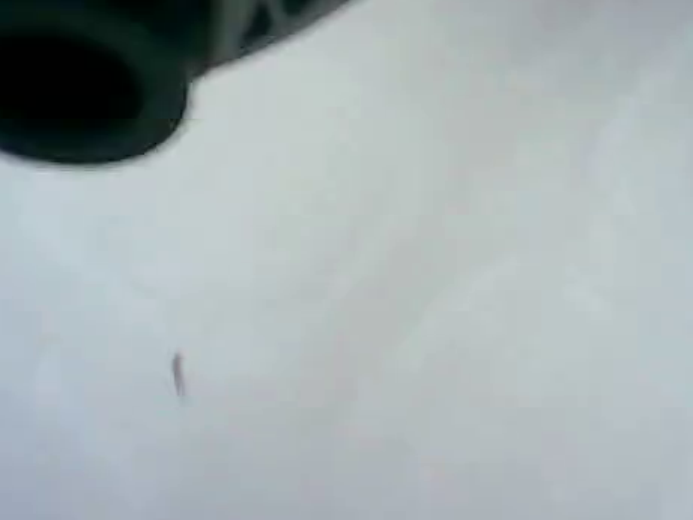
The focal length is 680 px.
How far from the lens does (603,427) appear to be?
26.7 cm

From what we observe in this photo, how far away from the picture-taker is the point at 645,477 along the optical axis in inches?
10.61

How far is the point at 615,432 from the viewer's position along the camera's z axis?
0.27 m

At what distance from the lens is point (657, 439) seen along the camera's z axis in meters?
0.27

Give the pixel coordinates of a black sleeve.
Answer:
(50, 74)

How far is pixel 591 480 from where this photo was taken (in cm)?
27.0

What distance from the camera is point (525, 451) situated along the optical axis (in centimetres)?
26.8

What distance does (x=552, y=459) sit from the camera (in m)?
0.27
